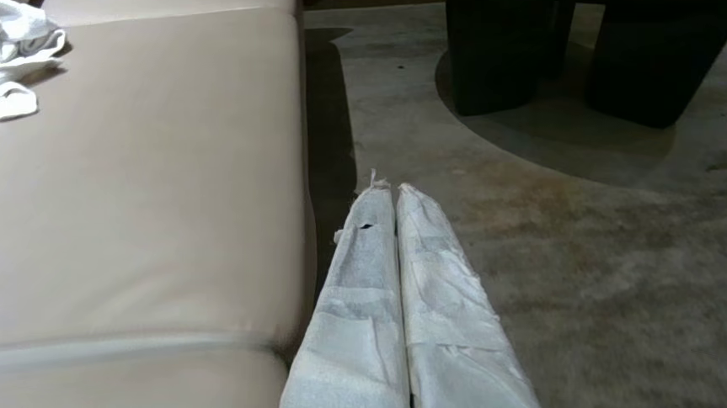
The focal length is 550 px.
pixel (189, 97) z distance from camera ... 70.1 centimetres
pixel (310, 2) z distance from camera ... 231.4 centimetres
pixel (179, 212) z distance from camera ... 51.9 centimetres
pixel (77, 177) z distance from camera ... 56.2 centimetres
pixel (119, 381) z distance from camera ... 37.7 centimetres
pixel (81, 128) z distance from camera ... 64.0 centimetres
